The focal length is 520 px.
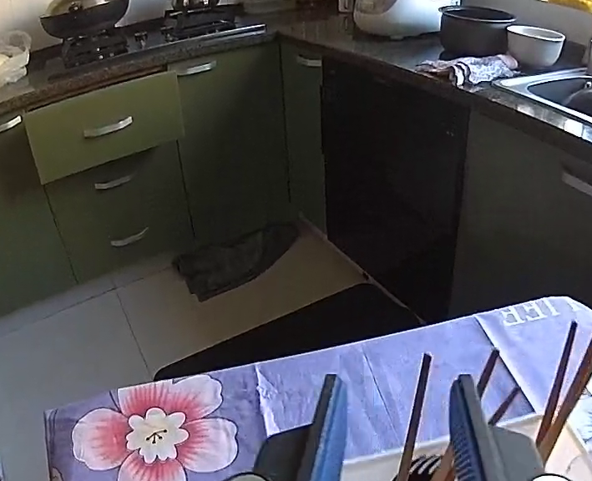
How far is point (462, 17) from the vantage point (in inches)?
45.79

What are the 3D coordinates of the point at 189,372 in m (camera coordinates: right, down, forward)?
(-0.327, 0.385, 1.476)

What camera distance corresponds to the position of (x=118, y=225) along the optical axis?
170.6cm

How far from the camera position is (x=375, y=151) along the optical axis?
136.1cm

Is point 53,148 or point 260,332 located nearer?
point 53,148

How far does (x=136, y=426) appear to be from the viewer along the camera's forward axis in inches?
18.15

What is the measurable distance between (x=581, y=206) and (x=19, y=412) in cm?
159.9

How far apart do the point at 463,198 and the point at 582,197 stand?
0.328 meters

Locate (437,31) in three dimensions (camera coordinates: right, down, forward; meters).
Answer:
(0.391, -0.620, 1.381)

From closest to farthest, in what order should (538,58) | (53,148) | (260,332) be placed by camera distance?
(538,58) < (53,148) < (260,332)

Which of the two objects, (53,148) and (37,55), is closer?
(53,148)

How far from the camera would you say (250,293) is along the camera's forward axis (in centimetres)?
176.8

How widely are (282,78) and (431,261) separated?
2.769 feet

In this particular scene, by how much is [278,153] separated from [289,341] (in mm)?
712

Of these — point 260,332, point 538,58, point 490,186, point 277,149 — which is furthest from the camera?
point 277,149

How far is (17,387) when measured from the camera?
145.8 centimetres

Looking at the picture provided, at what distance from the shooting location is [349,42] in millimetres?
1420

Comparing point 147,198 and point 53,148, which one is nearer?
point 53,148

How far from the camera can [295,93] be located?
5.496 feet

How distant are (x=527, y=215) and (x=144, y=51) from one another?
4.090 ft

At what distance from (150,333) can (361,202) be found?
804 mm

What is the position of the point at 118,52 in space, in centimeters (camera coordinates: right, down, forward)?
(-60.8, -61.7, 156.2)

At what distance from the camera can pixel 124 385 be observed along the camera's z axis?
4.787ft
